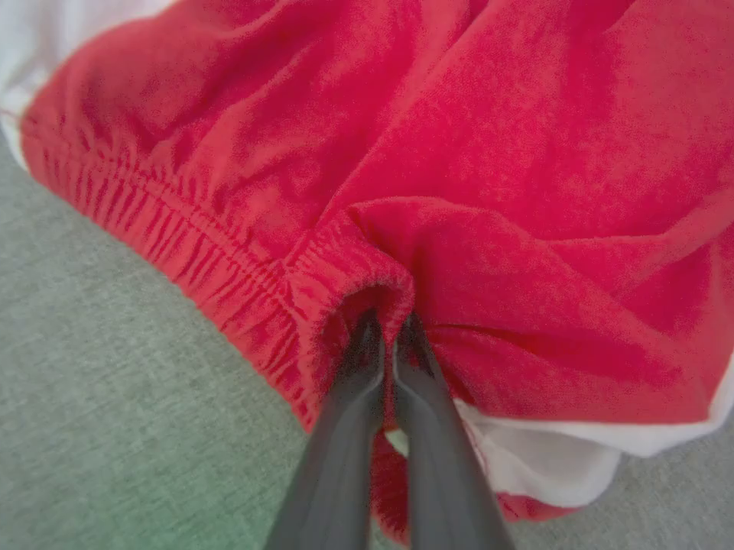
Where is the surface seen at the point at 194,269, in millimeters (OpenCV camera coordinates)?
(-47, -1, 106)

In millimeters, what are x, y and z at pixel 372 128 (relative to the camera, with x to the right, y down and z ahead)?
(2, -47, 122)

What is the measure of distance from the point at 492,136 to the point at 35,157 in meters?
0.137

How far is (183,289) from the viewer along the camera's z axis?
0.105 m

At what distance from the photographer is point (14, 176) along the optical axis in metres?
0.113

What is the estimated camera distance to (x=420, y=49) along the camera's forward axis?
0.420 ft

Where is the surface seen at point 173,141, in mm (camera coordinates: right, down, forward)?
(-58, -40, 118)

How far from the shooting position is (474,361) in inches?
3.90

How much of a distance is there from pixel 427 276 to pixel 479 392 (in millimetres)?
35

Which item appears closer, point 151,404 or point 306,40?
point 151,404

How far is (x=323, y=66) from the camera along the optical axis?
124mm

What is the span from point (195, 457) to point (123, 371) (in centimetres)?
2.8

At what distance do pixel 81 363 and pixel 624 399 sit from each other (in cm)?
14.2

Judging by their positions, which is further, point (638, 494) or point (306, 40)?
point (306, 40)

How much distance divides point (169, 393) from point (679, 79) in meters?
0.196

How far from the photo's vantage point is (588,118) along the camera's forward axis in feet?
0.405

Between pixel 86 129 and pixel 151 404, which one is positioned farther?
pixel 86 129

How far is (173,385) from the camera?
95 millimetres

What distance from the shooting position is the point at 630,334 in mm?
97

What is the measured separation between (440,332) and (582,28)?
125 millimetres

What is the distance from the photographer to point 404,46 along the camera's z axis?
0.417ft
